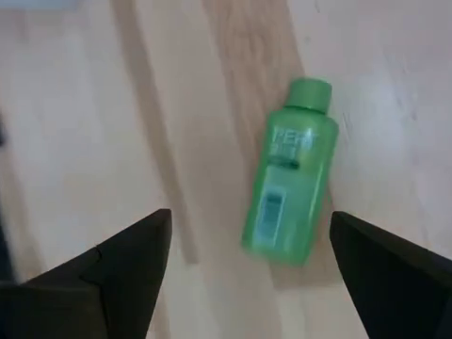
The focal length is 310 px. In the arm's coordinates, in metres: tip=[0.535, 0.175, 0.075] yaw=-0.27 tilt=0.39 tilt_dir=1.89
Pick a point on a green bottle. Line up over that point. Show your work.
Green bottle: pixel (287, 173)
Spot straight below the gripper: (265, 203)
Gap right in the image ≈ 0.011 m
Gap up in the image ≈ 0.016 m
Image right, in the arm's axes = (cos(yaw), sin(yaw)) = (cos(-0.27), sin(-0.27)) = (0.964, -0.267)
Image up, in the arm's axes = (-sin(yaw), cos(yaw)) = (0.267, 0.964)
Move = gap right * image right + gap up * image up = 0.011 * (0.964, -0.267) + 0.016 * (0.267, 0.964) = (0.015, 0.012) m
Goal = tip + move = (0.535, 0.175) + (0.015, 0.012) = (0.550, 0.187) m
Distance to move = sqrt(0.015^2 + 0.012^2) = 0.019 m
Already lined up (within 0.02 m)? 0.019 < 0.02, so yes
